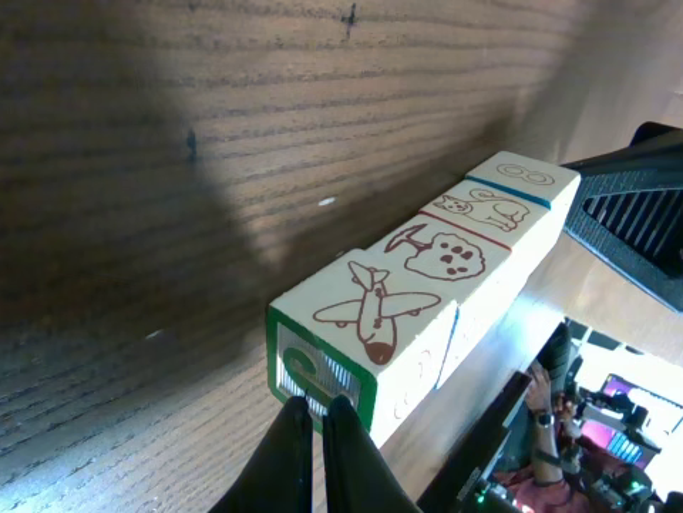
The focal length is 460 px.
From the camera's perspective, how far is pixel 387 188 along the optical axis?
120 mm

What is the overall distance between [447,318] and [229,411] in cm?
5.3

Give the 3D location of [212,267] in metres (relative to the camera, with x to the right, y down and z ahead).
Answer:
(-0.023, 0.002, 0.081)

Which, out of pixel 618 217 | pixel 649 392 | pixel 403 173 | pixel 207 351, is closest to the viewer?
pixel 207 351

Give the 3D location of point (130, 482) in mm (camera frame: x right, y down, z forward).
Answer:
(-41, 43, 86)

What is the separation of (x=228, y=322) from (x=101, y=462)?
0.033m

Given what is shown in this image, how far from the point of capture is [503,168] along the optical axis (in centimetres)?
16.2

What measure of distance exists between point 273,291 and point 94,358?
3.9cm

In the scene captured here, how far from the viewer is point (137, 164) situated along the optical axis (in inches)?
2.41

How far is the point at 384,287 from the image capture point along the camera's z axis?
0.106 m

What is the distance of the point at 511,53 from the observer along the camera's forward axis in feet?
0.490

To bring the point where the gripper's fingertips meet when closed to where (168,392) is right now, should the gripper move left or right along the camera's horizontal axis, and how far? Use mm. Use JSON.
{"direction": "left", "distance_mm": 27}

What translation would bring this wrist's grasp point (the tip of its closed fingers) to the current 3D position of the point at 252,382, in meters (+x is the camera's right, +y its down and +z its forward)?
(-0.015, -0.005, 0.011)

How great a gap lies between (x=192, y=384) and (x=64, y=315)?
34mm

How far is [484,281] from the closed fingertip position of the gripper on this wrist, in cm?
5.2

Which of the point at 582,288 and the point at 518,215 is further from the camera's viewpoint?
the point at 582,288

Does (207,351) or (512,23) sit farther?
(512,23)

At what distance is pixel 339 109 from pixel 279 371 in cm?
5.7

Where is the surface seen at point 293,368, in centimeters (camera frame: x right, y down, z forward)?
(-1.0, 2.4, 9.9)

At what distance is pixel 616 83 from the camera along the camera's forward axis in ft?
1.035

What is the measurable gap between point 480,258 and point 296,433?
67 millimetres

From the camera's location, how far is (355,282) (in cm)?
10.6

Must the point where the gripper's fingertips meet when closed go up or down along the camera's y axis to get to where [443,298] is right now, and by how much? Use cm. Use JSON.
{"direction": "up", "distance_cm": 2.5}

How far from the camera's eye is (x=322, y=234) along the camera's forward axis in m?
0.104

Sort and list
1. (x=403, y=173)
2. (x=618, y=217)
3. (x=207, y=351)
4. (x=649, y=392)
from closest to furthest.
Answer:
(x=207, y=351) < (x=403, y=173) < (x=618, y=217) < (x=649, y=392)

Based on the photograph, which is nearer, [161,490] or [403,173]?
[161,490]

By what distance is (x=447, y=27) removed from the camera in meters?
0.112
